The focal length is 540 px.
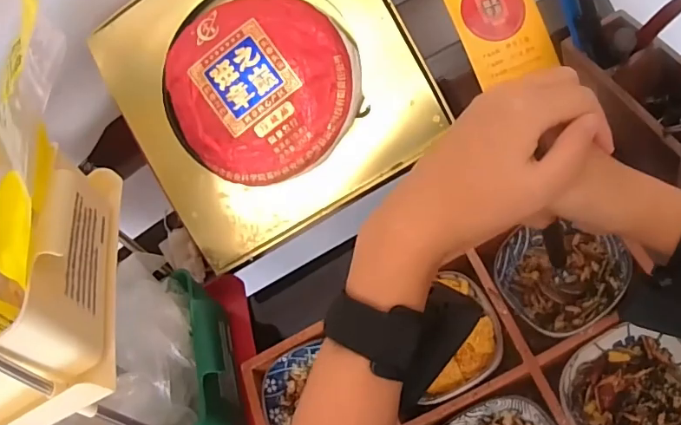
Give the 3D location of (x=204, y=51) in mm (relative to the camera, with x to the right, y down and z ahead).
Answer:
(-131, -148, 475)

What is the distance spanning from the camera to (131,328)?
445 millimetres

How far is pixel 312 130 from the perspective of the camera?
1.613 ft

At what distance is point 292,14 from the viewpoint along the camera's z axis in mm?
470

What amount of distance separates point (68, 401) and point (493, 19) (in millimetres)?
497

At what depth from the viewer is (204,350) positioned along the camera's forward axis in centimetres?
43.6

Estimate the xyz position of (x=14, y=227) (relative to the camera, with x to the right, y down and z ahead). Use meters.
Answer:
(-0.185, 0.008, 0.260)

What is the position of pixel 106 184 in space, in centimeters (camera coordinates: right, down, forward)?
(-19.6, -2.3, 41.5)

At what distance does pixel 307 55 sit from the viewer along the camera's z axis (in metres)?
0.476

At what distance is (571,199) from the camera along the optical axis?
23.5 cm

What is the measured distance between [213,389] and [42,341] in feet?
0.614

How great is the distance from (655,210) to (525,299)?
15.9cm

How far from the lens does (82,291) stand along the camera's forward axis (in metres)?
0.323

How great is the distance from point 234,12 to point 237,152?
0.131 m

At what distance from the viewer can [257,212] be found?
1.722 ft

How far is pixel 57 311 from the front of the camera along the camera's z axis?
0.988 feet
